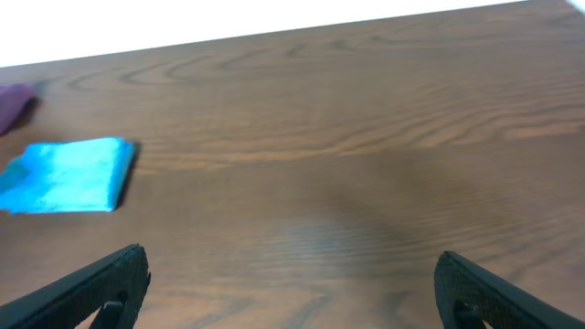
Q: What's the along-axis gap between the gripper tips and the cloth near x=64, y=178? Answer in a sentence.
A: The fingertips would come level with the cloth near x=64, y=178 after a forward move of 27.0 centimeters.
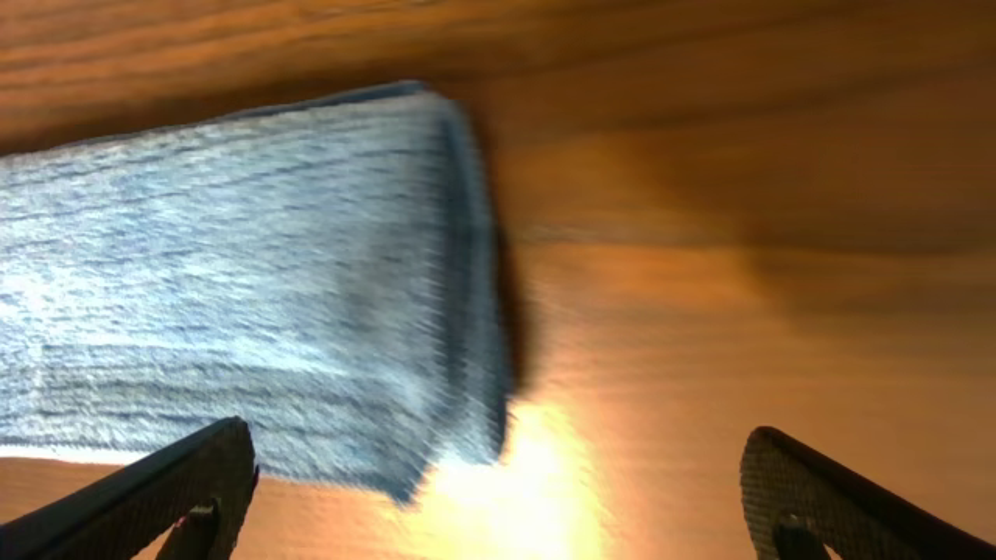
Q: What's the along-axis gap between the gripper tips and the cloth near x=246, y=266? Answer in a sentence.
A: The fingertips would come level with the cloth near x=246, y=266 after a forward move of 4.1 centimeters.
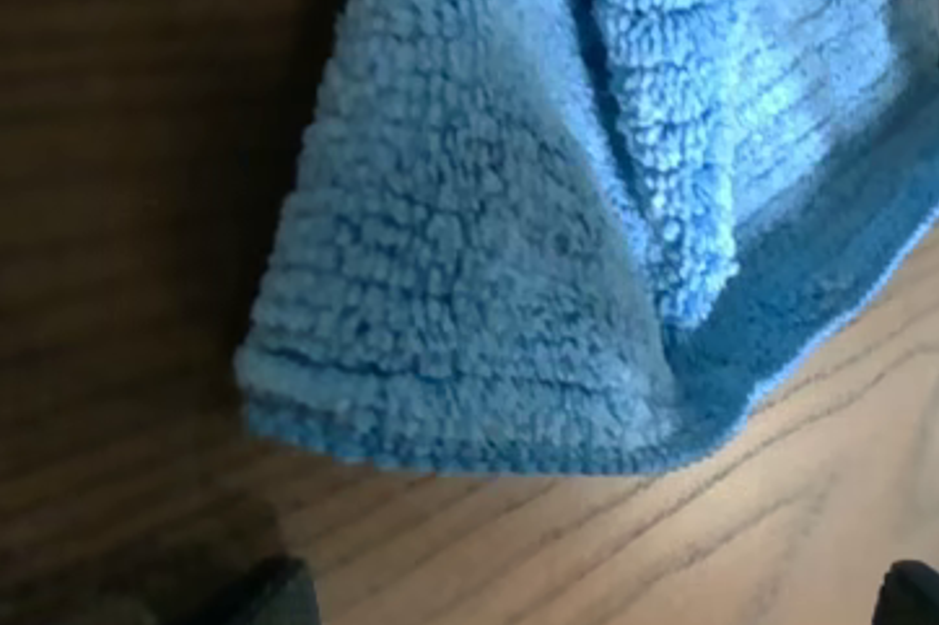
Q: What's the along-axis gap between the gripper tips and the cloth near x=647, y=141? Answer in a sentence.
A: The fingertips would come level with the cloth near x=647, y=141 after a forward move of 3.5 centimeters.
